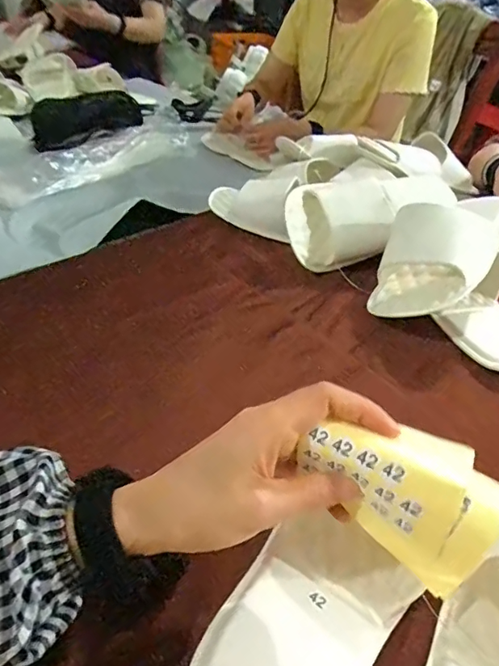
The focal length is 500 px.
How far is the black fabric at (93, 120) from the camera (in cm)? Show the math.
Edges: (32, 127), (142, 112)
Physical size ~ 24.5 cm
Size in the image = sqrt((142 - 32)**2 + (127 - 112)**2) = 111 px
Distance from the camera = focal length * physical size / size in the image = 500 * 24.5 / 111 = 110.4 cm
